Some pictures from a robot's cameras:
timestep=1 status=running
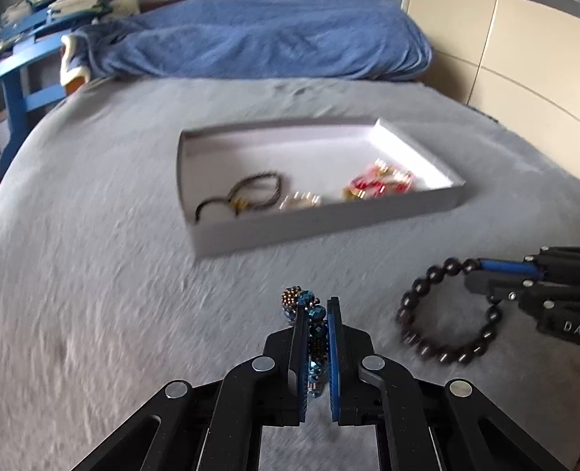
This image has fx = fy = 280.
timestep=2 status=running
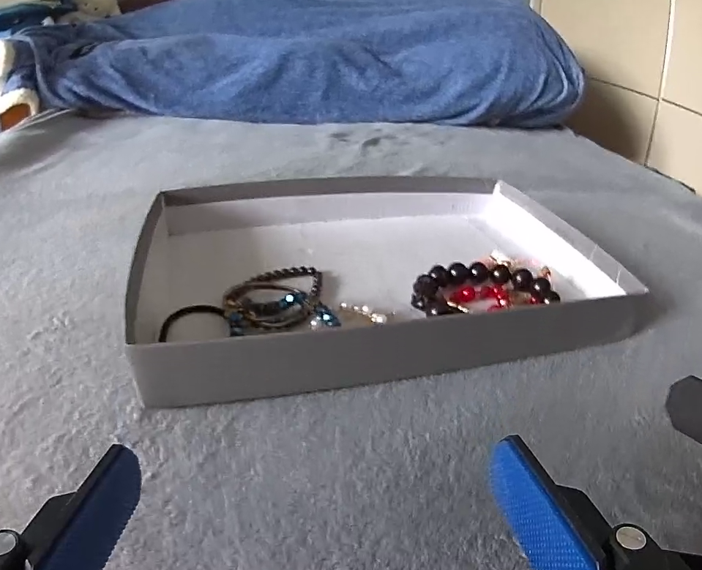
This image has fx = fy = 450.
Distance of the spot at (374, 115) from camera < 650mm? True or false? false
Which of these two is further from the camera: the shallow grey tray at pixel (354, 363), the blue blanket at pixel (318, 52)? the blue blanket
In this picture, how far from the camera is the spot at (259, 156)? 539mm
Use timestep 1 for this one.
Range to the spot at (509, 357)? 153mm
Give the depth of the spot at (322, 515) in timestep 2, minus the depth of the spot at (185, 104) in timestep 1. -376mm
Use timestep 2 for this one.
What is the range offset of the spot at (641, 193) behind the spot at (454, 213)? 231mm
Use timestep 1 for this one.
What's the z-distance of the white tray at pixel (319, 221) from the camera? 232mm
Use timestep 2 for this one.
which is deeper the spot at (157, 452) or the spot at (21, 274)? the spot at (21, 274)
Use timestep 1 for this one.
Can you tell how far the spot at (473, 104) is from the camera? 1248mm
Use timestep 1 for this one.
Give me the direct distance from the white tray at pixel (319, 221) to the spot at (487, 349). 171mm
